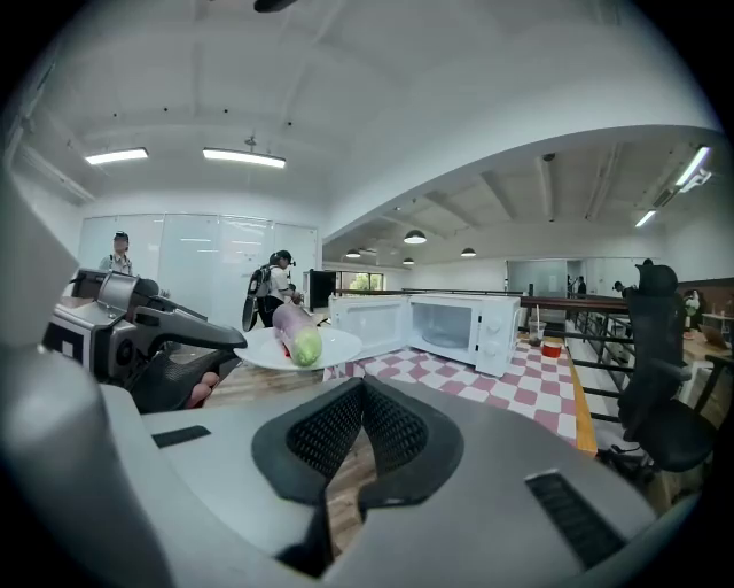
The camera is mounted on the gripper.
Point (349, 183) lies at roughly 10 feet from the camera.
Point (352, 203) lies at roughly 9 feet from the camera.
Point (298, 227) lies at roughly 11 feet from the camera.
